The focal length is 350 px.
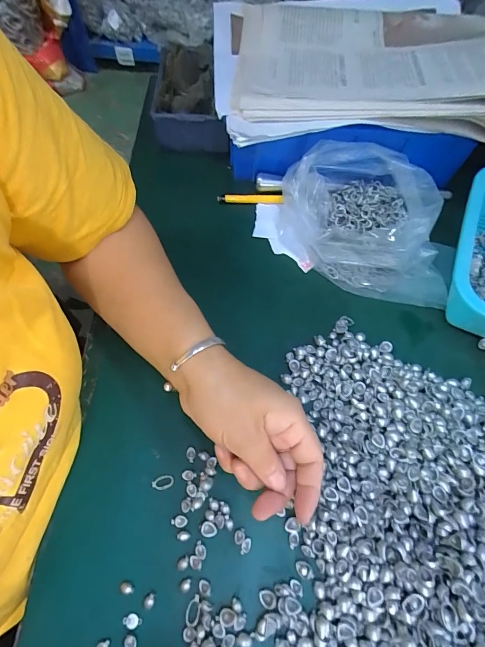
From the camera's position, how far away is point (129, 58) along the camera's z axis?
2.216 metres

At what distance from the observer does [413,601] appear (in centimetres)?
24.5

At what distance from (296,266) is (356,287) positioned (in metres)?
0.070

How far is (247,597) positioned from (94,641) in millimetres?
108

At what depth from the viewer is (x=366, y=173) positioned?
0.392 m

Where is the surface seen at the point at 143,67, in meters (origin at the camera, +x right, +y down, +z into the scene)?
(-0.597, -1.545, 2.102)

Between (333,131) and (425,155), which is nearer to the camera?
(333,131)

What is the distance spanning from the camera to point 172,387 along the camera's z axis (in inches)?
10.57

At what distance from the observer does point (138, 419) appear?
12.25 inches

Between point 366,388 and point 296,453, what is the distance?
117mm

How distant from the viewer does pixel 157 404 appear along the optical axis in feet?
1.030

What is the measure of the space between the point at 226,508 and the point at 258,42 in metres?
0.661

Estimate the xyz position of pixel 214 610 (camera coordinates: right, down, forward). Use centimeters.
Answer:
(-2.0, 20.7, 25.1)

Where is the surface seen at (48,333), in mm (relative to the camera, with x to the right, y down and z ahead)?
(-121, 6, 217)

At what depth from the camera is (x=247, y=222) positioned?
1.387 feet

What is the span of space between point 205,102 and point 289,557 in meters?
0.507

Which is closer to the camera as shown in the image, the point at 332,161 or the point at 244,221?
the point at 332,161

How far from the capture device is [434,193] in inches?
14.37

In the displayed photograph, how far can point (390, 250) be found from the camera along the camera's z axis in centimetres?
34.9

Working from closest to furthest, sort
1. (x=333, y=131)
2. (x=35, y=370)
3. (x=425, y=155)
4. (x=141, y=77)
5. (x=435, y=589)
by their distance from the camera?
1. (x=35, y=370)
2. (x=435, y=589)
3. (x=333, y=131)
4. (x=425, y=155)
5. (x=141, y=77)

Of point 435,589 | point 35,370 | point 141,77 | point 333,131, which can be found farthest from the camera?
point 141,77

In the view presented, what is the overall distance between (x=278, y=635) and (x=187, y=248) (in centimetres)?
39.5

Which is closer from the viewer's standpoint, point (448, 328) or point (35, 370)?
point (35, 370)
